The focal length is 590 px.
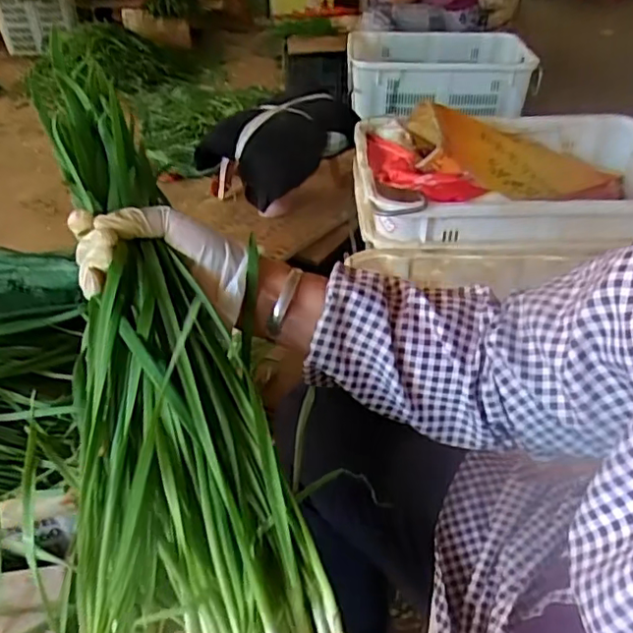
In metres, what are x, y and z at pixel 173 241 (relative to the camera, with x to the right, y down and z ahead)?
(-0.103, -0.055, 0.434)

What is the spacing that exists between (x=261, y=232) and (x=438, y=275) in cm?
48.3

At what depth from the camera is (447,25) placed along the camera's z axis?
247.4 centimetres

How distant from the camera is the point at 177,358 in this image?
38.6 cm

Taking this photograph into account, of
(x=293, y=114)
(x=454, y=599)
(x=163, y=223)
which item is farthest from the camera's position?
(x=293, y=114)

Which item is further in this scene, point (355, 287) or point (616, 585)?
point (355, 287)

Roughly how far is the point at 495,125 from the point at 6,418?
114.7cm

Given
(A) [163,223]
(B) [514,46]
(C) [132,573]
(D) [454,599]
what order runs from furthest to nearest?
1. (B) [514,46]
2. (D) [454,599]
3. (A) [163,223]
4. (C) [132,573]

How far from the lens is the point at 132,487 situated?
0.391 meters

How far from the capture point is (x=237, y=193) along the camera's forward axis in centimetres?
145.7

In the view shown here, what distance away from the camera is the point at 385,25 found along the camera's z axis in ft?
6.940

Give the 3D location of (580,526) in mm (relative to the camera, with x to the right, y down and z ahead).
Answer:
(145, 116, 320)

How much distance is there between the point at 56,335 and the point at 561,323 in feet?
2.388

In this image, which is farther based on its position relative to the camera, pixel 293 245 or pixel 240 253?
pixel 293 245

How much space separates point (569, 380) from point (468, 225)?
771mm

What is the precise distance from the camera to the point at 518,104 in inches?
90.34

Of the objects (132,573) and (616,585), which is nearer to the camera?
(616,585)

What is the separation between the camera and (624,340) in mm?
308

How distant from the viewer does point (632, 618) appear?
264 mm

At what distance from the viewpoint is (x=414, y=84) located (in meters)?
2.118

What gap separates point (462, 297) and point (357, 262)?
615 mm

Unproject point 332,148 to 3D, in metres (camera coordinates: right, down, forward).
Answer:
(0.040, -0.410, 1.453)

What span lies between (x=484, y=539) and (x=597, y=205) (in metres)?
0.773
